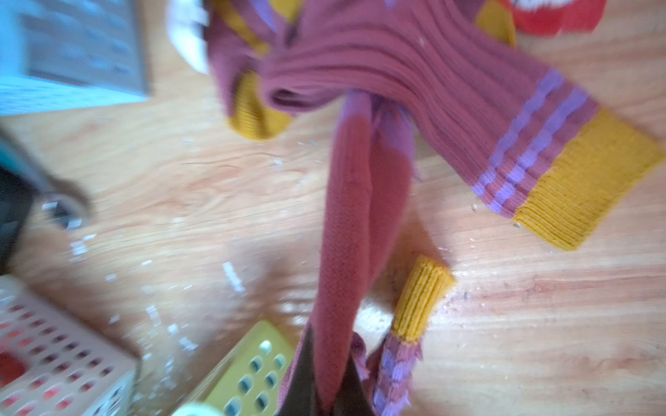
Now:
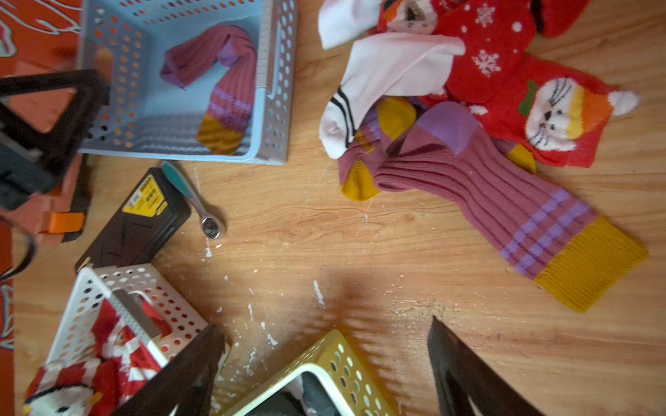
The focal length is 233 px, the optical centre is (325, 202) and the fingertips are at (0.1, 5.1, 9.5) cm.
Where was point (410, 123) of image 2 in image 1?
out of view
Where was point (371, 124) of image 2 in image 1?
[255, 1]
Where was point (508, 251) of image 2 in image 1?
[483, 183]
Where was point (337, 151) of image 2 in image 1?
[193, 48]
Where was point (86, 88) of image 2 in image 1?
out of view
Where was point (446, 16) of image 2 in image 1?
out of view
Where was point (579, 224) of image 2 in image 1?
[574, 125]
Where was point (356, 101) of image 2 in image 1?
out of view
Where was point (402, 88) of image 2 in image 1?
out of view
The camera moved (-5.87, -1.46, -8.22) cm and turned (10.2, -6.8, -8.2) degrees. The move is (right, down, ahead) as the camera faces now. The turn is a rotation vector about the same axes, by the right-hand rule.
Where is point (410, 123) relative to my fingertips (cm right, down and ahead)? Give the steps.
In image 1: out of view, so can't triangulate
Depth by eye ~ 22.2 cm
Right of the camera ~ 8.0 cm
Down from the camera ~ -7.0 cm
From the fingertips = (right, down, depth) - fingertips = (8.0, -7.0, 22.2) - (0.1, 5.1, 9.5) = (7.9, -12.1, 12.7) cm
Between the fingers? no
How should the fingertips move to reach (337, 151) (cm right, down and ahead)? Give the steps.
In image 1: (193, 48)
Lens distortion: small
With the camera's turn undone = (193, 48) rotated by (-10.2, 6.8, 8.2) degrees = (254, 95)
Shift in x = 254 - 337 = -83 px
Pixels from centre = 254 - 325 = -71 px
Depth = (focal length * move right - pixels from centre * move ahead) / shift = (233 * (-5.87) - (-71) * (-8.22)) / (-83) = (-1367.71 - 583.62) / (-83) = -1951.33 / (-83) = 23.5 cm
Right of the camera ~ 1.2 cm
Down from the camera ~ -4.8 cm
From the fingertips = (right, down, depth) - fingertips = (1.2, -4.8, 23.5) - (0.1, 5.1, 9.5) = (1.1, -9.9, 14.0) cm
Between the fingers? no
